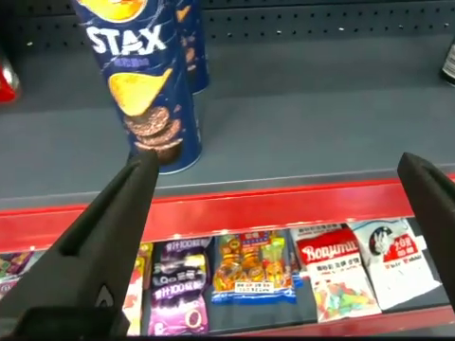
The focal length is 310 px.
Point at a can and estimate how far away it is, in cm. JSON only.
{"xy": [130, 26], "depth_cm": 19.3}
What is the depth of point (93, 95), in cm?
37.1
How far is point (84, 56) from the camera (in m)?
0.44
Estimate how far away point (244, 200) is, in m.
0.27
